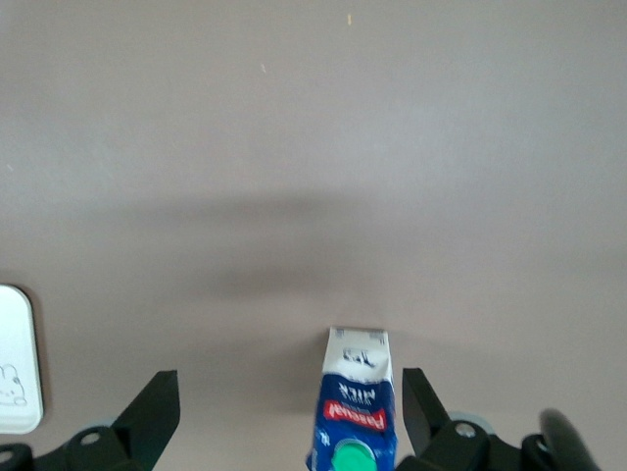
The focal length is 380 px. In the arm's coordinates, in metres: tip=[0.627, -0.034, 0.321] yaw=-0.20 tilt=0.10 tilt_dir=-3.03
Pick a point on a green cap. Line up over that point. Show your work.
Green cap: at (351, 456)
Spot straight below the gripper: (328, 246)
Offset right in the picture ≈ 0.028 m
Offset up in the picture ≈ -0.142 m
Picture right, in the arm's axes = (cos(yaw), sin(yaw)) = (cos(-0.20), sin(-0.20)) = (0.980, -0.199)
Picture up, in the arm's axes = (-sin(yaw), cos(yaw)) = (0.199, 0.980)
Move = offset right × picture right + offset up × picture up = 0.028 × (0.980, -0.199) + (-0.142) × (0.199, 0.980) = (-0.001, -0.145) m
Target = tip + move = (0.627, -0.034) + (-0.001, -0.145) = (0.626, -0.179) m
Length of the move = √((-0.001)² + (-0.145)²) = 0.145 m
Lined up to begin with (within 0.02 m)? 0.145 ≥ 0.02, so no
